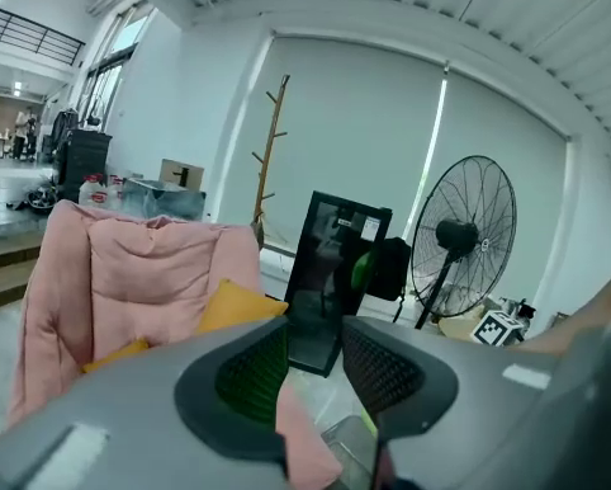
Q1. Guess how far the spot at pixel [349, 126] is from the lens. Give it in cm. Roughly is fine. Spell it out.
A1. One hundred forty-one centimetres

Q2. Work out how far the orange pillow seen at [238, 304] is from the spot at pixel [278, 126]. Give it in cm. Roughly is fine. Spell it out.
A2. One hundred sixty-two centimetres

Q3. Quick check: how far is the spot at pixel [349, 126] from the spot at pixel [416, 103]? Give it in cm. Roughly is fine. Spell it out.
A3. Sixty-five centimetres

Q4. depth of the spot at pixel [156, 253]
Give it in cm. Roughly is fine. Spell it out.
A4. Forty-six centimetres

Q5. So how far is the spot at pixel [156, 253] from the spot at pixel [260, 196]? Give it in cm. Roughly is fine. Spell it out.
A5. Seventy-four centimetres

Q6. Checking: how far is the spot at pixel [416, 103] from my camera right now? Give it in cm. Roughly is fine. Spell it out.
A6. One hundred twenty-five centimetres

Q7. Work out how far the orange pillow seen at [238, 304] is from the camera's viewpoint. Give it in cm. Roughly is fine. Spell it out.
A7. Forty-four centimetres

